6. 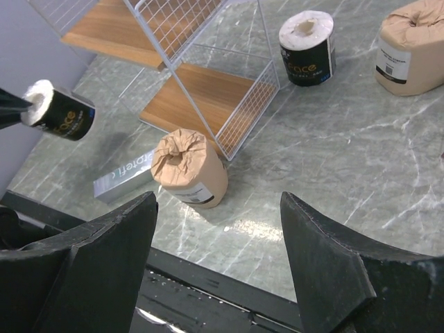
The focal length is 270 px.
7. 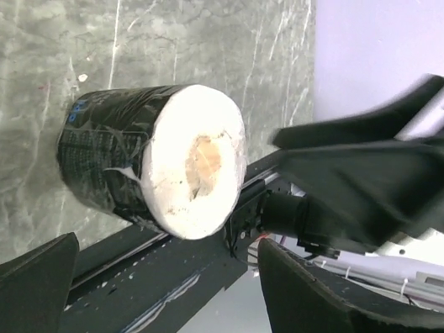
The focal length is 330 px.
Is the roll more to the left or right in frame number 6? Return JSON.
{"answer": "right"}
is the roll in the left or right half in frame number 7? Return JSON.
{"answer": "left"}
